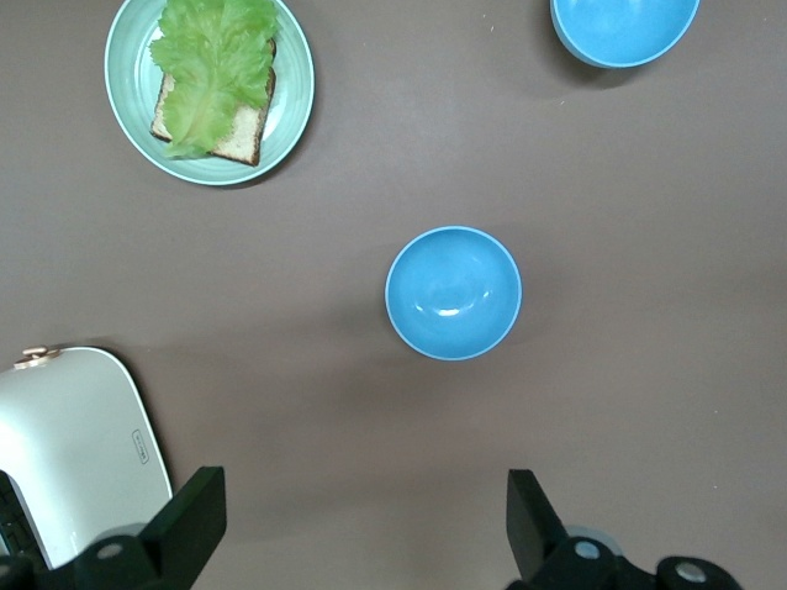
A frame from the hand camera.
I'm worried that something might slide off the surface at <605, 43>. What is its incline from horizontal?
About 20°

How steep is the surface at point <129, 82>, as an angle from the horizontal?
About 26°

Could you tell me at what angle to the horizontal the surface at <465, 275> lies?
About 6°

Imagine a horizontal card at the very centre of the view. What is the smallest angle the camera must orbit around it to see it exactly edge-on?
About 79°

